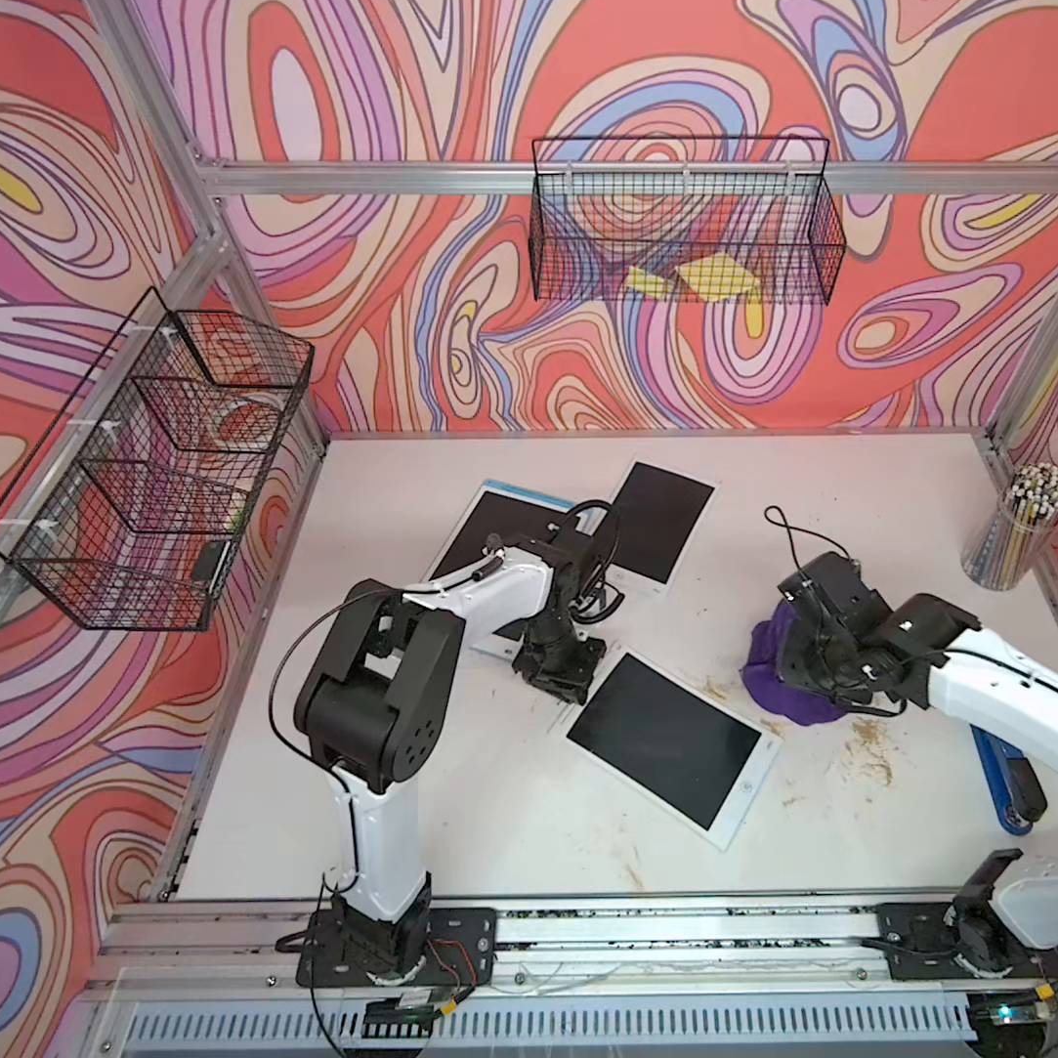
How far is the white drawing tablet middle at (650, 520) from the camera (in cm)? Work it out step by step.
Edges: (611, 500), (690, 539)
Real size ≈ 13.9 cm
Size in pixels = sqrt((690 - 611)^2 + (539 - 500)^2) = 88 px
Focal length ≈ 720 px
Depth = focal length * real size / size in pixels = 720 * 13.9 / 88 = 113.7 cm
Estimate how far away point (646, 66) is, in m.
0.837
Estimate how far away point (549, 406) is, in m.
1.228
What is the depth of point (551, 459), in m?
1.262
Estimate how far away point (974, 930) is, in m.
0.655
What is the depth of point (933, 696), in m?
0.563
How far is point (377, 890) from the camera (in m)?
0.611
